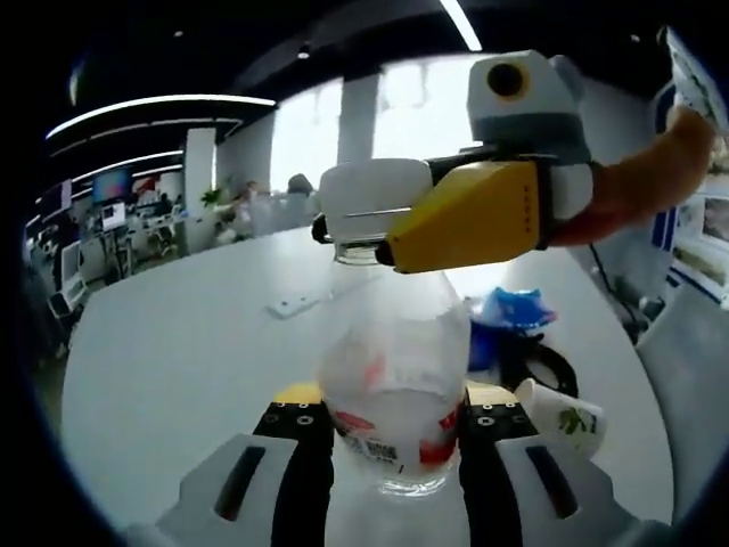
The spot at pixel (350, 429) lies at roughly 3.0in from the camera.
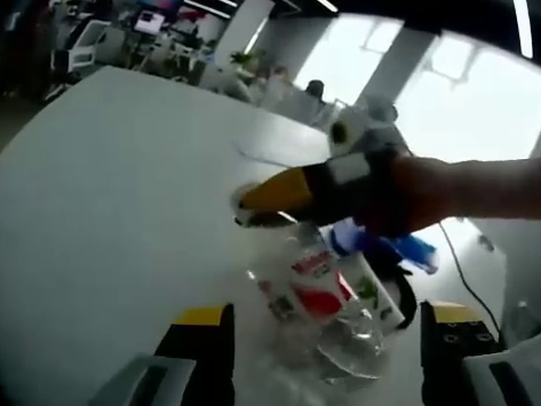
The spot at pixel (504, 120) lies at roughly 58.0in from the camera.
